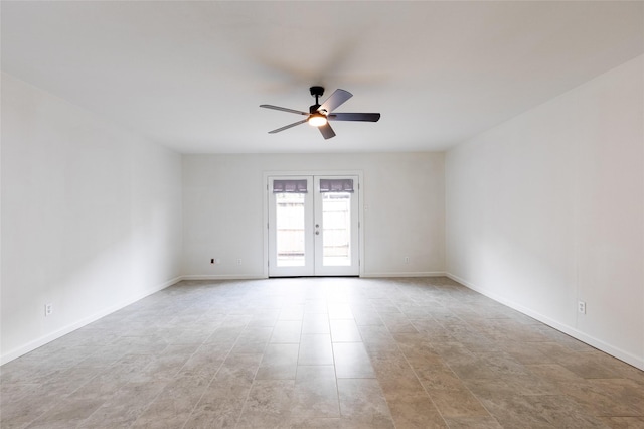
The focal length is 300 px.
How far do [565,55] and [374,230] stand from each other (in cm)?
415

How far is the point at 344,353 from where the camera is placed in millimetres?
2777

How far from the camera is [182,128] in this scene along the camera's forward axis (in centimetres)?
434

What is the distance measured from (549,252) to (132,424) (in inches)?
164

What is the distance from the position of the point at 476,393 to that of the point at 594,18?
8.60ft

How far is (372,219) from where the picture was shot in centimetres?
616

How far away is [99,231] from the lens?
150 inches

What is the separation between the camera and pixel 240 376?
2404 millimetres

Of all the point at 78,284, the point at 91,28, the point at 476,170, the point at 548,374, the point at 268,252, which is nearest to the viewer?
the point at 91,28

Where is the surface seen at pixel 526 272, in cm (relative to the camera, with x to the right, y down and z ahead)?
(258, 73, 381)

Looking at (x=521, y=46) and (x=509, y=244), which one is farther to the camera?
(x=509, y=244)

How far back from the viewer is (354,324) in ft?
11.5

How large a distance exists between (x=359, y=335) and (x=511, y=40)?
2898 millimetres

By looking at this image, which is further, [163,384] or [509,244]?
[509,244]

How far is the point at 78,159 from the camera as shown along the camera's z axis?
3.51 m

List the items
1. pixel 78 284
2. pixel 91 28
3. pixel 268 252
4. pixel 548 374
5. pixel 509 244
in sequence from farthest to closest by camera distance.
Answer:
1. pixel 268 252
2. pixel 509 244
3. pixel 78 284
4. pixel 548 374
5. pixel 91 28

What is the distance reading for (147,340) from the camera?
3123 mm

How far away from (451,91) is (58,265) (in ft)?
14.8

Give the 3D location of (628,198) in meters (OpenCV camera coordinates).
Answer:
(2.59, -0.13, 2.55)

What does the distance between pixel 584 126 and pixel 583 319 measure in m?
1.91

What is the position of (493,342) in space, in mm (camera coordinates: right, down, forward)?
(1697, 1269, 2988)

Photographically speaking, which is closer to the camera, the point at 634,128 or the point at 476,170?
the point at 634,128

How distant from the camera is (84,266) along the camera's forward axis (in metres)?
3.56
